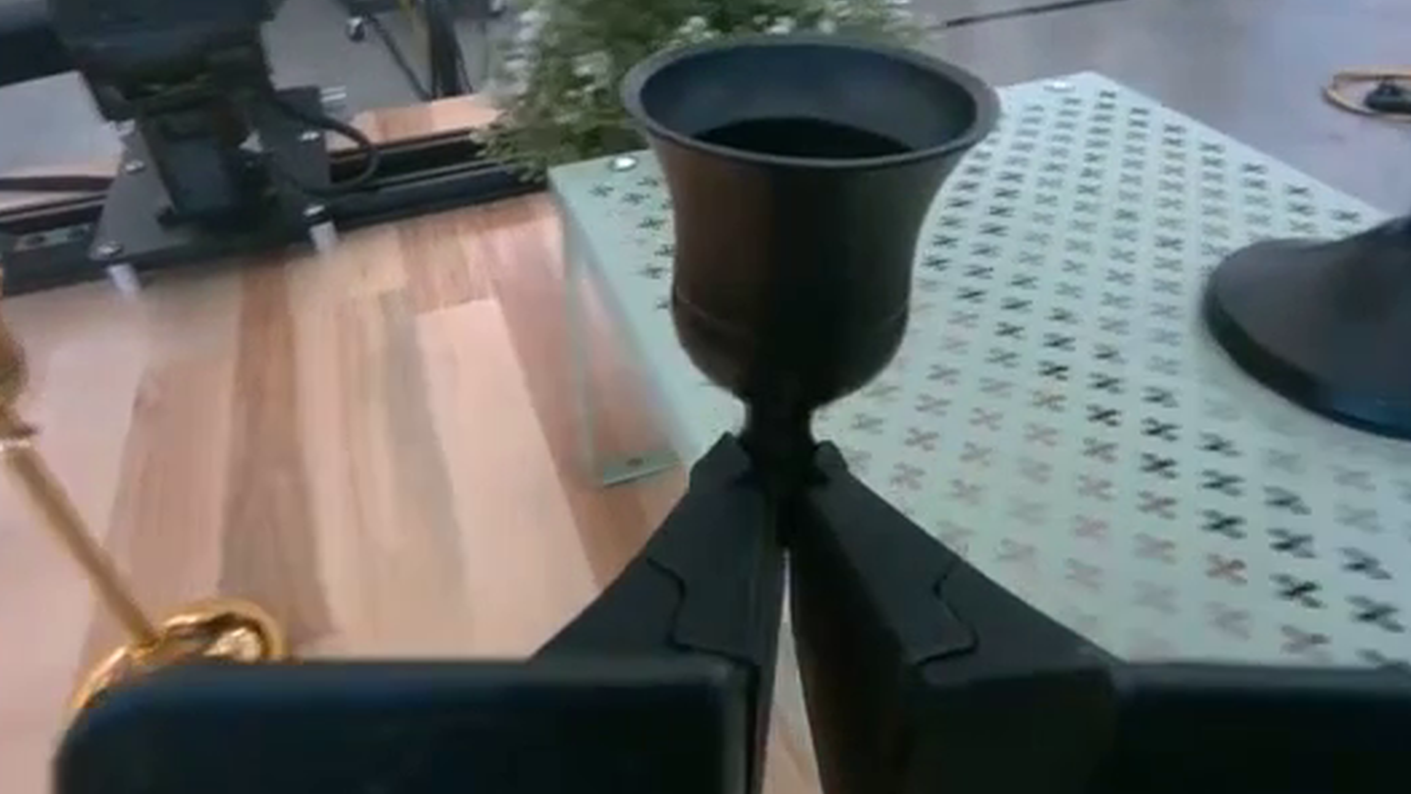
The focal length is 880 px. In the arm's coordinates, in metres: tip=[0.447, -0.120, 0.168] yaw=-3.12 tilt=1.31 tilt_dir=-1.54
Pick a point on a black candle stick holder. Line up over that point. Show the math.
Black candle stick holder: at (808, 199)
Spot straight below the gripper: (773, 484)
Gap right in the image ≈ 0.002 m
Gap up in the image ≈ -0.005 m (as if seen from straight overhead; perspective puts the point's pixel above the landing spot)
Image right, in the arm's axes = (cos(yaw), sin(yaw)) = (cos(-3.12), sin(-3.12)) = (-1.000, -0.022)
Image up, in the arm's axes = (-sin(yaw), cos(yaw)) = (0.022, -1.000)
Move = gap right × image right + gap up × image up = 0.002 × (-1.000, -0.022) + (-0.005) × (0.022, -1.000) = (-0.002, 0.005) m
Goal = tip + move = (0.447, -0.120) + (-0.002, 0.005) = (0.445, -0.115) m
Distance to move = √((-0.002)² + 0.005²) = 0.005 m
Lined up already (within 0.02 m)? 0.005 < 0.02, so yes
